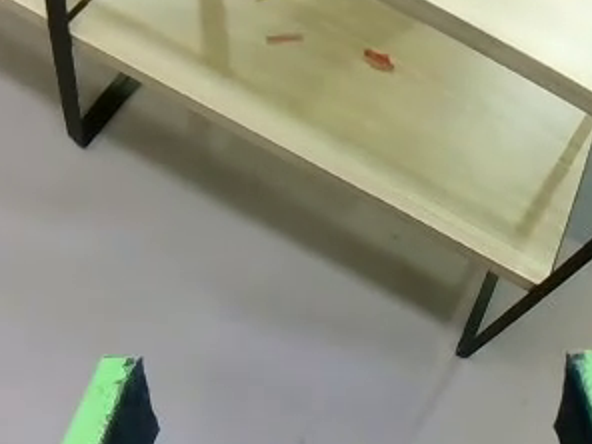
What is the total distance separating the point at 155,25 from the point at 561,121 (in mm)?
326

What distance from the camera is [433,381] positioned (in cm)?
60.8

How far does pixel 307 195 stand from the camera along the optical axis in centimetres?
66.7

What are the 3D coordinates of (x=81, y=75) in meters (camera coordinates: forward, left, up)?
(0.687, 0.215, 0.143)

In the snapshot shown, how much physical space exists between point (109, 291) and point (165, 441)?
0.444 feet

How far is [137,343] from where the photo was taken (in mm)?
585

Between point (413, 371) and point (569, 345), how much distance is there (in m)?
0.157

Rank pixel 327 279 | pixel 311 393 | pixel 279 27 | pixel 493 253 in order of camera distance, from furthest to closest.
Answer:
pixel 327 279 → pixel 311 393 → pixel 279 27 → pixel 493 253

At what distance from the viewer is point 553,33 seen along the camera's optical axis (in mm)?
339

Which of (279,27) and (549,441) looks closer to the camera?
(279,27)

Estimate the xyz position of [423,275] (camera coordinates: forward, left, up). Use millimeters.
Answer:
(650, -115, -49)

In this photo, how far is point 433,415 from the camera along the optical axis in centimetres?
59.5

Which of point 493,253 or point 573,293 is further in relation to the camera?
point 573,293

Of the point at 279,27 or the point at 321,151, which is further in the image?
the point at 279,27

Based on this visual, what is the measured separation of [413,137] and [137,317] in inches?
10.69

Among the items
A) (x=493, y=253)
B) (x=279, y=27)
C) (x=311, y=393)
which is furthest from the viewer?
(x=311, y=393)

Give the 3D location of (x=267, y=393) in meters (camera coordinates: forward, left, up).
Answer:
(0.584, 0.025, -0.141)

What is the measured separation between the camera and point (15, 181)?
628 millimetres

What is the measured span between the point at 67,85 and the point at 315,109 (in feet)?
0.688

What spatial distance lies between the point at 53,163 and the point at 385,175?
0.321 meters

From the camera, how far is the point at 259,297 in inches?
24.37

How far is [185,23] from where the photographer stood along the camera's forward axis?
530 mm

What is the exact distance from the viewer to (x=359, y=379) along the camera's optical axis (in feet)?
1.970
